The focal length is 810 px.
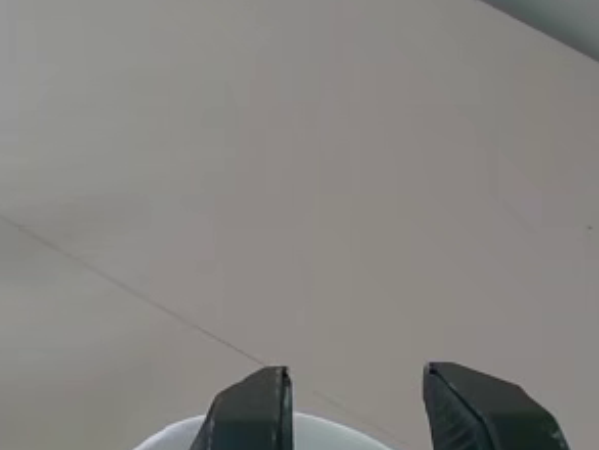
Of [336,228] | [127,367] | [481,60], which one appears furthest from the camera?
[481,60]

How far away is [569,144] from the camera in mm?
459

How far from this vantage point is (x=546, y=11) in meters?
0.544

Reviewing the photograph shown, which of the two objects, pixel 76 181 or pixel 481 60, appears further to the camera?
pixel 481 60

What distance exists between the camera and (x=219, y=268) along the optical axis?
0.932ft

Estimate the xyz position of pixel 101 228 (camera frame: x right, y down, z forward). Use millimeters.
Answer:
(-69, 1, 277)

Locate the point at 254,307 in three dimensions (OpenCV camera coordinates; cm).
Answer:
(-1.6, 2.9, 27.6)

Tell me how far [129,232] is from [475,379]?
0.208 metres

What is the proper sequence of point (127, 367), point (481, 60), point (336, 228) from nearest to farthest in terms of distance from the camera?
point (127, 367) → point (336, 228) → point (481, 60)

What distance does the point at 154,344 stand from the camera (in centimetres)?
24.8

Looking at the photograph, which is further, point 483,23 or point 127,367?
point 483,23

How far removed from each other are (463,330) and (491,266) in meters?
0.048

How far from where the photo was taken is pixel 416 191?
367 mm

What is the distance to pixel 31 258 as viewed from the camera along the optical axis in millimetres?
256

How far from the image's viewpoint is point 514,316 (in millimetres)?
327

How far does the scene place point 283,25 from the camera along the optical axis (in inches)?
17.16

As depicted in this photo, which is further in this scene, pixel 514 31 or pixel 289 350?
pixel 514 31

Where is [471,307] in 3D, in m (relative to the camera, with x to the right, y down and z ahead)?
(0.068, 0.033, 0.320)

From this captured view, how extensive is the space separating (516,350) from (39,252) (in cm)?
18.0

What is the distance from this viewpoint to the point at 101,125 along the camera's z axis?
1.045 feet

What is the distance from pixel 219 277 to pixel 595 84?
0.351 m

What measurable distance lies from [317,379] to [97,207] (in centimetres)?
9.9

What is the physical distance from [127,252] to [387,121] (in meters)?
0.174
